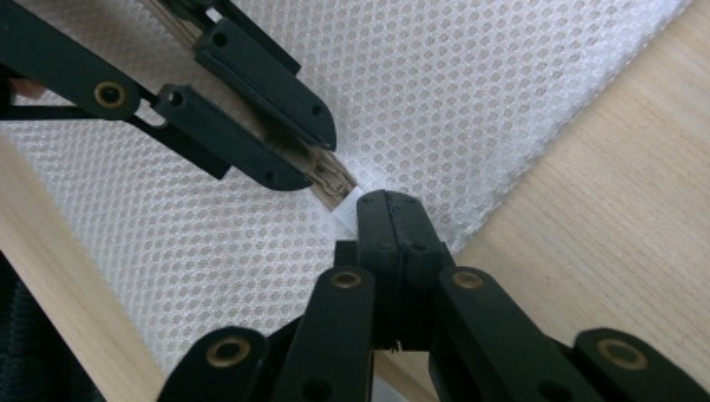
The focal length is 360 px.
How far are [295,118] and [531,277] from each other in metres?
0.078

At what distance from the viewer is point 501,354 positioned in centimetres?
4.5

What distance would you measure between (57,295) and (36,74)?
10.2cm

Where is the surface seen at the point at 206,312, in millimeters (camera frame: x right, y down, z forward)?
(-46, 35, 114)

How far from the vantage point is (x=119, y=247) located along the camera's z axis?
12.4 centimetres

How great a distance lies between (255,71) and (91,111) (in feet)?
0.107

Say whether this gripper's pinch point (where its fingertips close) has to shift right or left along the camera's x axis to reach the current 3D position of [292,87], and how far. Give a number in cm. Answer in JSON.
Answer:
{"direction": "left", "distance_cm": 2.3}

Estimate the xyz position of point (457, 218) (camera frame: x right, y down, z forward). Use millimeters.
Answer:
(28, 4, 99)

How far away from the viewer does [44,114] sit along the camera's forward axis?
71 millimetres

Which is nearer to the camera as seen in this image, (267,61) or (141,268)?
(267,61)

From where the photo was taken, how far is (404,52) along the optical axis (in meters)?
0.111

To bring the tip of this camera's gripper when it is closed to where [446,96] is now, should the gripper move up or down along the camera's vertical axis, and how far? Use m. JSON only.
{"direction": "up", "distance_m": 0.040}

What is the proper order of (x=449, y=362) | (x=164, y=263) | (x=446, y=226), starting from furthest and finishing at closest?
(x=164, y=263)
(x=446, y=226)
(x=449, y=362)

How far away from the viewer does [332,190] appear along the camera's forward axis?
0.106 metres

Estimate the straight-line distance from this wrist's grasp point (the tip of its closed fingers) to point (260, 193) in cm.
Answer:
4.0

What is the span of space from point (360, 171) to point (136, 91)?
0.060 meters

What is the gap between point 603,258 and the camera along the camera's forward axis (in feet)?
0.327

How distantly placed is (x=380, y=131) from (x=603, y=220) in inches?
2.66

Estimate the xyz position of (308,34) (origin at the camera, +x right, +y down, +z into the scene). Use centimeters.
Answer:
(-1.4, -5.4, 11.7)

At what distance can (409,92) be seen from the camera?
110mm

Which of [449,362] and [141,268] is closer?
[449,362]

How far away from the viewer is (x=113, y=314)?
0.406 ft

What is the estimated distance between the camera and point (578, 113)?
0.103 m

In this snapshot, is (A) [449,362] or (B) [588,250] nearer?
(A) [449,362]

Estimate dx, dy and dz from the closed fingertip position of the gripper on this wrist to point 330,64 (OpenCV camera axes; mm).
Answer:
(-16, -52, 3)

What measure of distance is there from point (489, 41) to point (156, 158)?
113 mm

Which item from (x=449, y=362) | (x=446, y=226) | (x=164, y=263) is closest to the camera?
(x=449, y=362)
